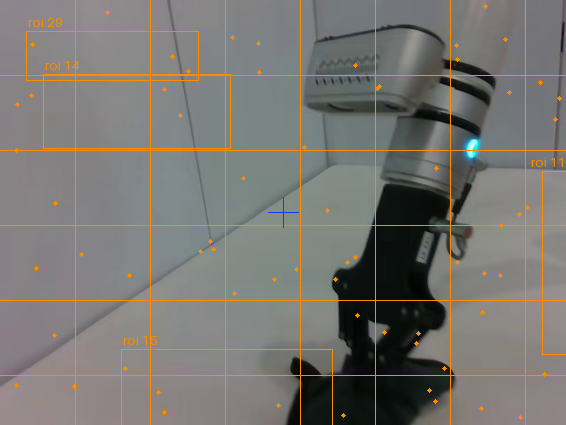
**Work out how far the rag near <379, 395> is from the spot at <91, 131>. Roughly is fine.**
0.38 m

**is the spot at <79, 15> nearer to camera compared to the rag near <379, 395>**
no

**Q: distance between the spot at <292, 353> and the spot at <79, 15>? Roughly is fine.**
0.38 m

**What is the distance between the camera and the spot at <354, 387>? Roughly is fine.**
0.36 m

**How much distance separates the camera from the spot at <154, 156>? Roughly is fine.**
0.62 m

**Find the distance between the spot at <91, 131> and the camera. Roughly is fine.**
0.55 m

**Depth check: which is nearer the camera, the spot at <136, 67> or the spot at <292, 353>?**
the spot at <292, 353>

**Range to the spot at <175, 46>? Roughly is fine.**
0.64 m

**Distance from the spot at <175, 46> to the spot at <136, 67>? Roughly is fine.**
0.07 m

